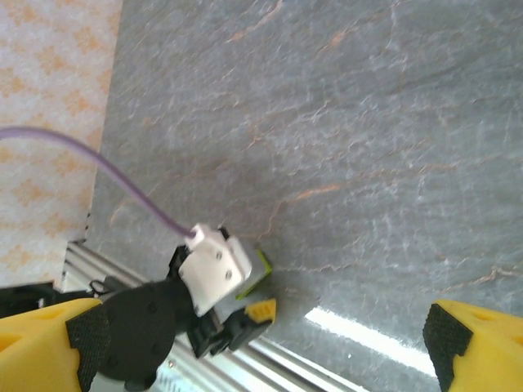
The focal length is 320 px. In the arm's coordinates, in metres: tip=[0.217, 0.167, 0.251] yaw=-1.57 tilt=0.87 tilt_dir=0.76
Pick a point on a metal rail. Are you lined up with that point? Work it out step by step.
Metal rail: pixel (270, 368)
Going straight down, the gripper lands at: (437, 263)
Error right in the image ≈ -0.185 m
Error up in the image ≈ -0.132 m
Image right, in the arm's axes = (cos(yaw), sin(yaw)) = (cos(-1.57), sin(-1.57)) = (0.001, -1.000)
Image up, in the arm's axes = (-sin(yaw), cos(yaw)) = (1.000, 0.001)
Move = error right × image right + error up × image up = -0.185 × (0.001, -1.000) + (-0.132) × (1.000, 0.001) = (-0.132, 0.185) m
New position = tip + move = (0.217, 0.167) + (-0.132, 0.185) = (0.085, 0.352) m
Distance to move = √((-0.132)² + 0.185²) = 0.227 m
Lined up (within 0.02 m)? 0.227 ≥ 0.02, so no
